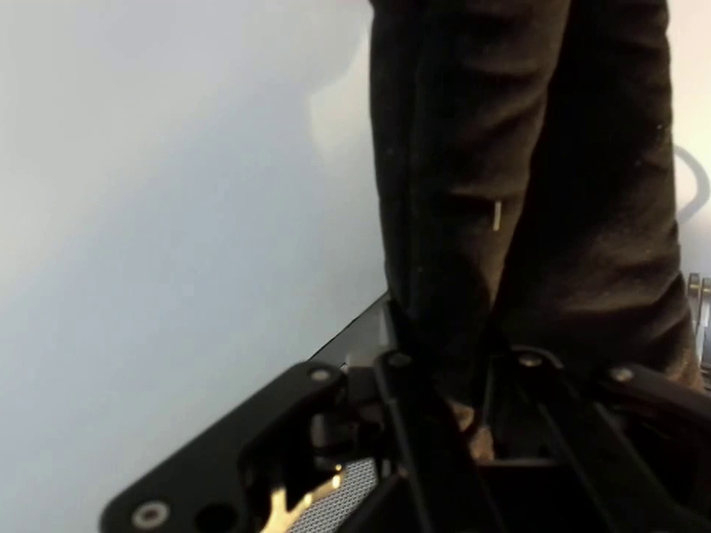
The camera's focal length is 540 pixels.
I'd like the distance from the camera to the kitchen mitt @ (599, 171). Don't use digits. Fifteen centimetres.
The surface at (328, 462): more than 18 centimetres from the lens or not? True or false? False.
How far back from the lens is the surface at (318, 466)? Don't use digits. Twelve centimetres.
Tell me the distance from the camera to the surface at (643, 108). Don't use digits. Fourteen centimetres.
